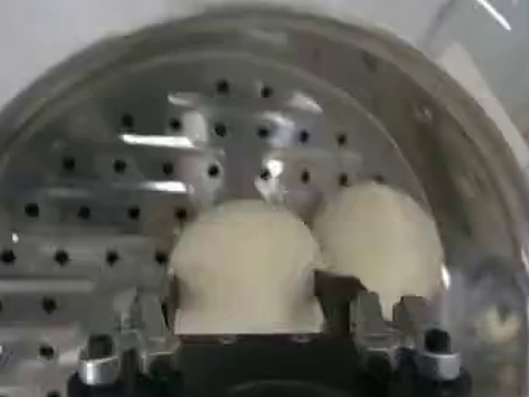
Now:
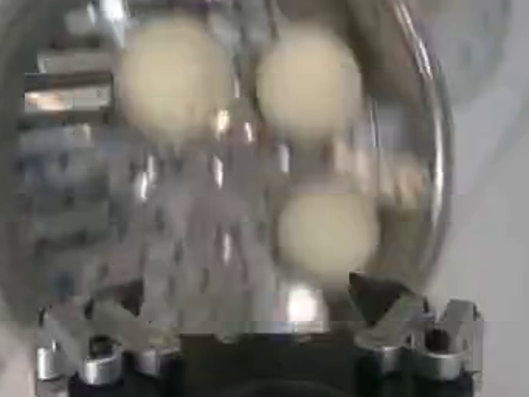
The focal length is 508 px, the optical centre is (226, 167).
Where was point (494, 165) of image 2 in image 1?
out of view
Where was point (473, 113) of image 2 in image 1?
out of view
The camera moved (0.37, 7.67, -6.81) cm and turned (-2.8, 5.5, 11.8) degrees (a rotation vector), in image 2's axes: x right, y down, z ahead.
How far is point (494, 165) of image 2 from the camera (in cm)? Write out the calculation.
Same point in image 1: out of view, so can't triangulate
Depth by eye ~ 65.6 cm
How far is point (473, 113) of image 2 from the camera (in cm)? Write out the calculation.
Same point in image 1: out of view, so can't triangulate
Depth by eye ~ 64.5 cm
